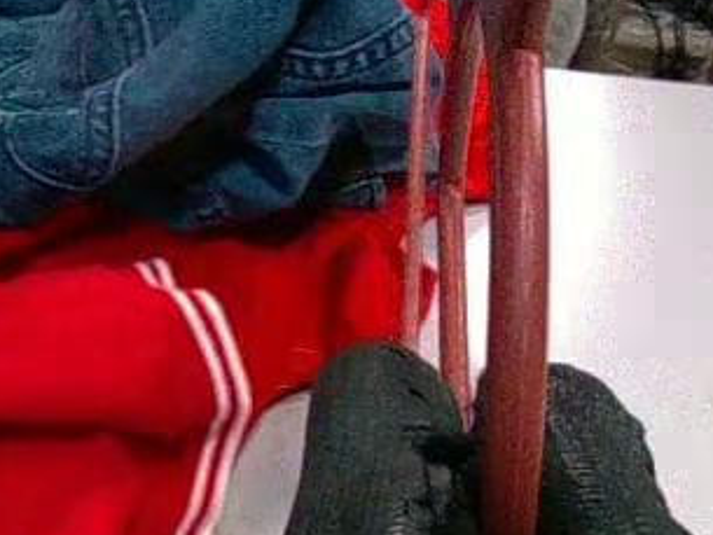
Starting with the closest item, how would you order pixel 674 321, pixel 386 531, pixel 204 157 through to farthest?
pixel 386 531 → pixel 204 157 → pixel 674 321

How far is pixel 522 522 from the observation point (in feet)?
0.221

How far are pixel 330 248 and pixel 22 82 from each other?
0.396 ft

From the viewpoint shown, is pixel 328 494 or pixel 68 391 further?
pixel 68 391

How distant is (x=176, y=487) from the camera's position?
0.247m

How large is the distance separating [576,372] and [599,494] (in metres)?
0.019

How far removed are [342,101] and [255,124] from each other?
1.15 inches

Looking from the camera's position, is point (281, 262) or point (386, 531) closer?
point (386, 531)

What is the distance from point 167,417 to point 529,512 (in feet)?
0.594

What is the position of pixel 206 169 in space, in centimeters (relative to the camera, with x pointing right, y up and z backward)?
(-4.9, 3.2, -31.6)

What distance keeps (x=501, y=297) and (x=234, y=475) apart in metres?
0.231

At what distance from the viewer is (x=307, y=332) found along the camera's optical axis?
0.326 metres

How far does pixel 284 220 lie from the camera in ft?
1.179

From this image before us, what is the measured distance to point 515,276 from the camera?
7.0cm

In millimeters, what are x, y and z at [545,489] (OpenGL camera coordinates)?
(14, -17, -69)

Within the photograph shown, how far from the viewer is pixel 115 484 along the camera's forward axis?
223 millimetres

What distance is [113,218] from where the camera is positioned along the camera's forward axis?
319 millimetres

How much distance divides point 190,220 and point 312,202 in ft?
0.186

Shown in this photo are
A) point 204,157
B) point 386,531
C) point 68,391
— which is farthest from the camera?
point 204,157

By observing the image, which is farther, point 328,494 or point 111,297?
point 111,297

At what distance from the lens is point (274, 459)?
0.970 ft

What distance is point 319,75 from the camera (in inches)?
11.88

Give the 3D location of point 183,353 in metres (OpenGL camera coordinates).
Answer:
(-0.043, -0.022, -0.239)
